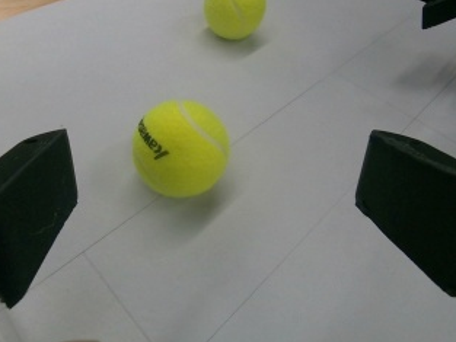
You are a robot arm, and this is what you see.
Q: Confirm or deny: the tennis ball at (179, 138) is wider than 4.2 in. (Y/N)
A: N
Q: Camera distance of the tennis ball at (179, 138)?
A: 7.5 in
